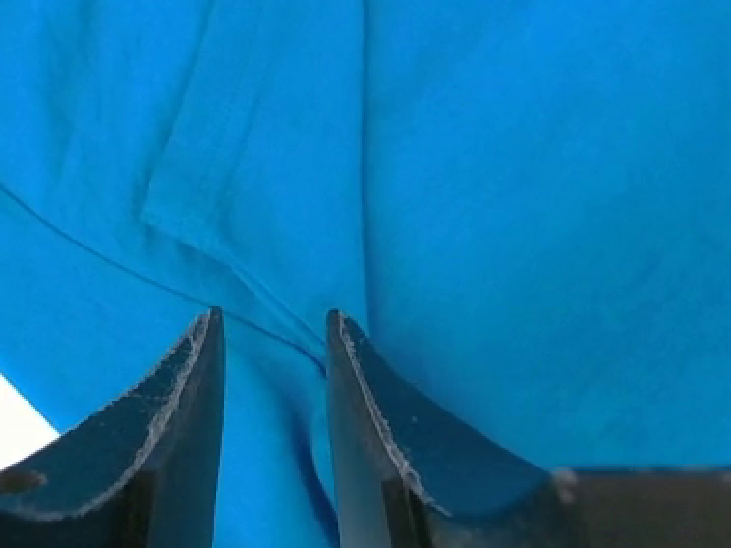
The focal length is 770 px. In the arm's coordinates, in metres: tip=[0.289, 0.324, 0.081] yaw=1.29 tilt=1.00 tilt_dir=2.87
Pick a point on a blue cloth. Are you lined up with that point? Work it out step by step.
Blue cloth: at (511, 61)
Going straight down, the gripper lands at: (278, 335)
Gap right in the image ≈ 0.066 m
Gap up in the image ≈ 0.076 m
Image right, in the arm's axes = (cos(yaw), sin(yaw)) = (cos(1.29), sin(1.29)) = (0.277, 0.961)
Image up, in the arm's axes = (-sin(yaw), cos(yaw)) = (-0.961, 0.277)
Move = gap right × image right + gap up × image up = 0.066 × (0.277, 0.961) + 0.076 × (-0.961, 0.277) = (-0.055, 0.084) m
New position = tip + move = (0.289, 0.324) + (-0.055, 0.084) = (0.234, 0.408) m
Distance to move = √((-0.055)² + 0.084²) = 0.100 m
Lined up (within 0.02 m)? 0.100 ≥ 0.02, so no
